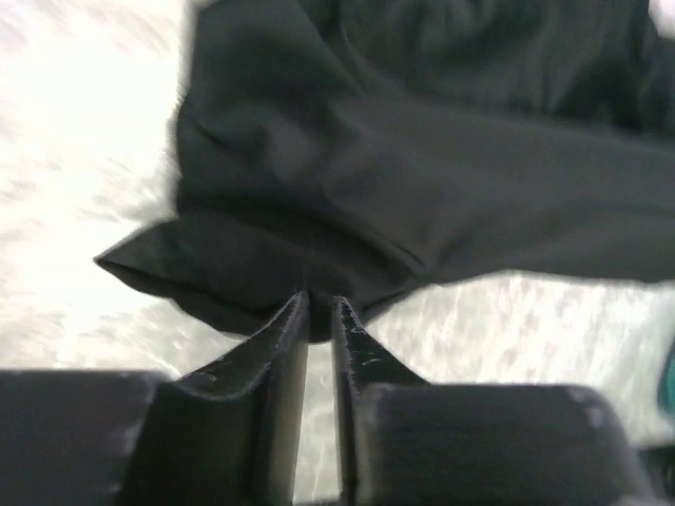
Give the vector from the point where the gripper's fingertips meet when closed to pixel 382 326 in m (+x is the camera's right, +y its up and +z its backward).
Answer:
(0.044, -0.040, -0.188)

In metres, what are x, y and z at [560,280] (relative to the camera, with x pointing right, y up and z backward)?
(0.214, -0.024, -0.390)

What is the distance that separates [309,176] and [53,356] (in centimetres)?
20.1

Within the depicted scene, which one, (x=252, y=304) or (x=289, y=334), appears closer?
(x=289, y=334)

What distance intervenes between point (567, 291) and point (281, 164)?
0.314 m

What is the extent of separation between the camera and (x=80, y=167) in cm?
24.2

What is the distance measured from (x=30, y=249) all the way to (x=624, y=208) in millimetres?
354

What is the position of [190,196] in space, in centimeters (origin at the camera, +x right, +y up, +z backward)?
(-8.9, 3.6, -25.2)

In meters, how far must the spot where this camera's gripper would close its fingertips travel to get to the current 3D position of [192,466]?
0.104

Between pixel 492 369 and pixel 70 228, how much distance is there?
0.363m

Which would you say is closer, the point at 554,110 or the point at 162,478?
the point at 162,478

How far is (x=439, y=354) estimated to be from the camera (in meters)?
0.365

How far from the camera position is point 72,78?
231 millimetres

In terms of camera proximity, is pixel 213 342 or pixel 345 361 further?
pixel 213 342

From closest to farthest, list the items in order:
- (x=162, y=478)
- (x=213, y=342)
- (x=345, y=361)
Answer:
(x=162, y=478) → (x=345, y=361) → (x=213, y=342)

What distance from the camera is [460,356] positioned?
373 mm

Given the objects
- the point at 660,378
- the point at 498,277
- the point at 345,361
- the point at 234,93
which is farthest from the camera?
the point at 660,378

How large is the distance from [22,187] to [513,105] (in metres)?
0.322

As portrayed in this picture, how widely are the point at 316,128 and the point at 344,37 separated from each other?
0.203ft

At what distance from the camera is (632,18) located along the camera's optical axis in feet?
1.054

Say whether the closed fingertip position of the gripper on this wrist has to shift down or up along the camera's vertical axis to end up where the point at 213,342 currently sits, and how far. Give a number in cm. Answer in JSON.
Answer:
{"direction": "down", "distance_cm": 4.4}

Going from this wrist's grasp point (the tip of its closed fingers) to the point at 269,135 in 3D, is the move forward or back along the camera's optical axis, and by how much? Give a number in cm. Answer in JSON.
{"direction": "forward", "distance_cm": 9.0}

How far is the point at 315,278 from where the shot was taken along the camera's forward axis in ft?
0.811

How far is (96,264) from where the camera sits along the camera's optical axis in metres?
0.257

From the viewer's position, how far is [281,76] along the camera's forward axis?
239 mm

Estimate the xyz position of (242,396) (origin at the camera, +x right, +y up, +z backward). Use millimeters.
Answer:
(-14, -20, -60)

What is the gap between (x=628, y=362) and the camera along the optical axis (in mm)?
457
